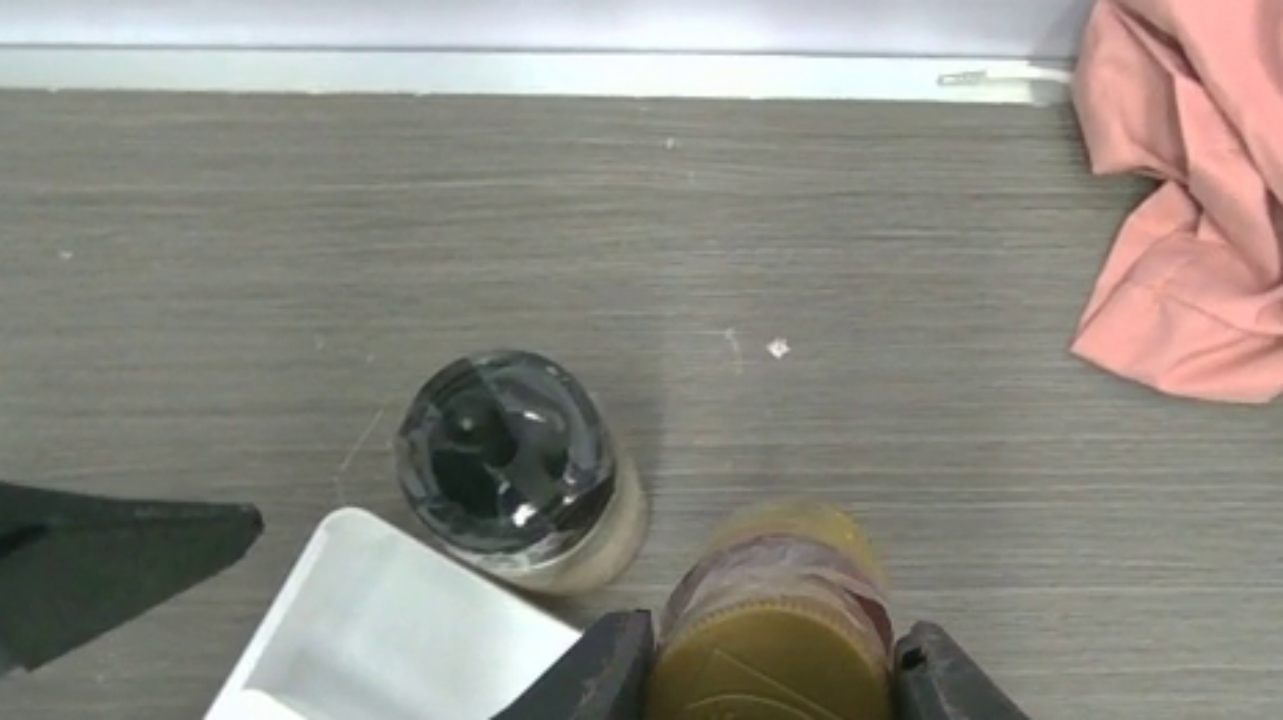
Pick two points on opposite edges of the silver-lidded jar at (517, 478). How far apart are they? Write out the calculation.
Physical span ≈ 6.1 cm
Edge pixels: (422, 534), (606, 427)
Span in the image = sqrt((606 - 422)^2 + (534 - 427)^2) = 213 px
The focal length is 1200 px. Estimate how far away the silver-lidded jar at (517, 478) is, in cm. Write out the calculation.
Depth = focal length * physical span / span in the image = 1200 * 6.1 / 213 = 34.4 cm
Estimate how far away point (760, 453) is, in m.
0.460
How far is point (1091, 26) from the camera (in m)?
0.455
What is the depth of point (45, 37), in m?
0.489
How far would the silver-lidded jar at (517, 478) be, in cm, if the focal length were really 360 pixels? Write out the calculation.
Depth = focal length * physical span / span in the image = 360 * 6.1 / 213 = 10.3 cm
